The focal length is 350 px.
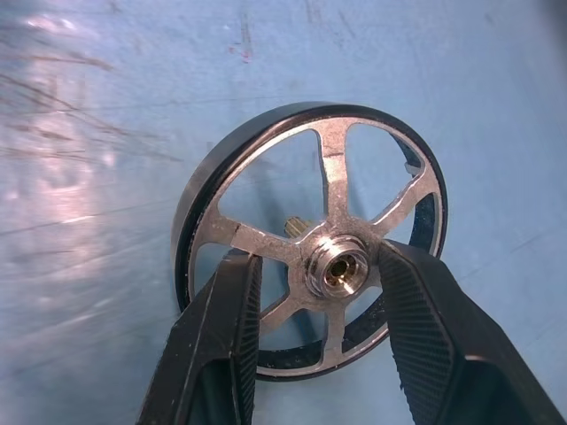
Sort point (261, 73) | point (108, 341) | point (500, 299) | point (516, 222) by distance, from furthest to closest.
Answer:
point (516, 222)
point (500, 299)
point (261, 73)
point (108, 341)

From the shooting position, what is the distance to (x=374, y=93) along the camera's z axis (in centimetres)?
18.3

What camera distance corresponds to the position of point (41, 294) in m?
0.10

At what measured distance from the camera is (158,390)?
55mm

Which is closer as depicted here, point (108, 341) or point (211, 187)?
point (211, 187)

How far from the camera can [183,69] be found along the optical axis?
13.6 centimetres

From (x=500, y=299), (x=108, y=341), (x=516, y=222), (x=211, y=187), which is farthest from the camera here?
(x=516, y=222)

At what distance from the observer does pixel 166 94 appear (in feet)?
0.43

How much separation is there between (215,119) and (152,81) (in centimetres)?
2.6

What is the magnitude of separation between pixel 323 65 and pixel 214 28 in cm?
5.5

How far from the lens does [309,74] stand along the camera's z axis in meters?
0.17

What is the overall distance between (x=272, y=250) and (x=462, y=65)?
21.9 cm

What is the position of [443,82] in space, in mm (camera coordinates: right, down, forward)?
(102, -82, 216)

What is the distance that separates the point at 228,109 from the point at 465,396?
0.398 feet

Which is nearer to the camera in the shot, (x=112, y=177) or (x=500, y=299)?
(x=112, y=177)

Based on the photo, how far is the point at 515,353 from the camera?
0.197 feet

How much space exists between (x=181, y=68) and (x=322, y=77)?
0.07 m

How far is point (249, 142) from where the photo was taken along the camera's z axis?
80 millimetres

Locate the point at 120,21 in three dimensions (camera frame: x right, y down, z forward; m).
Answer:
(-0.060, -0.072, 0.128)

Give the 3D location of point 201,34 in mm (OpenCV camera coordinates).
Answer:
(-32, -75, 143)

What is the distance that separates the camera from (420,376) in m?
0.07

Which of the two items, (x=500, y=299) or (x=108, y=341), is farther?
(x=500, y=299)

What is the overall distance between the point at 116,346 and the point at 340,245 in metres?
0.07
